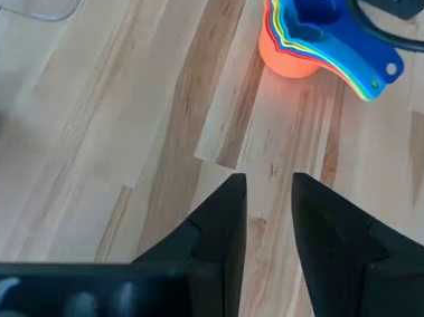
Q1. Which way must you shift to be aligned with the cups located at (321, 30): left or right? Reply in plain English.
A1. In this image, the cups located at (321, 30) sits on the gripper's right.

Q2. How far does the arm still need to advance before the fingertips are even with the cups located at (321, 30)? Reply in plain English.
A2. In the pointing direction, the distance still to close between the jaws and the cups located at (321, 30) is 26.9 centimetres.

